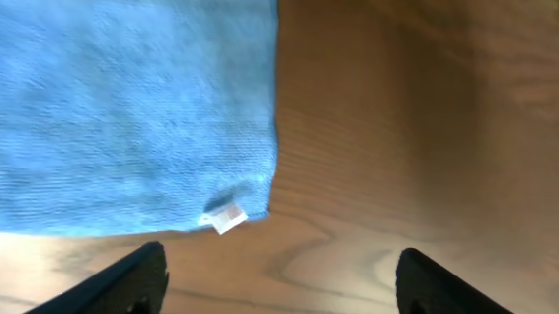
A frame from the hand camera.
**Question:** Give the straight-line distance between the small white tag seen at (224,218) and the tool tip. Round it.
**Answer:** The gap from the gripper tips to the small white tag seen at (224,218) is around 13 cm.

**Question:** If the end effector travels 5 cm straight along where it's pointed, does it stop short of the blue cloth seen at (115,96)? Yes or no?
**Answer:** Yes.

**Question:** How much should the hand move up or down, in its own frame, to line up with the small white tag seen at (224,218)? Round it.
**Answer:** The gripper's vertical error to the small white tag seen at (224,218), expressed in its own frame, is 6 cm down.

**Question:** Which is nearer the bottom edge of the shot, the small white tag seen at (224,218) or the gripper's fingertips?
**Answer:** The gripper's fingertips are nearer the bottom of the shot than the small white tag seen at (224,218).

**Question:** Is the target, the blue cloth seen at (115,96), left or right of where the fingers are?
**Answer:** The lateral correction needed for the blue cloth seen at (115,96) is to the left.

